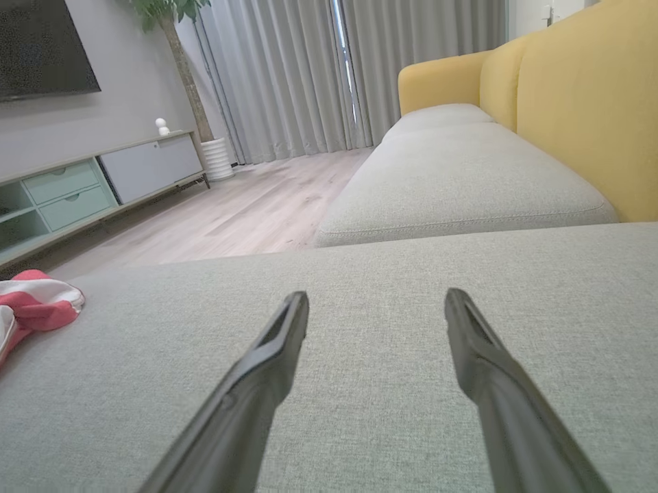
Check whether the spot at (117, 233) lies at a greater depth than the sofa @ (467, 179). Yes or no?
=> Yes.
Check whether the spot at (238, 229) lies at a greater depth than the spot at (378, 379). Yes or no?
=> Yes.
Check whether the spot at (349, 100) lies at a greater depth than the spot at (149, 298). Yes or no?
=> Yes.
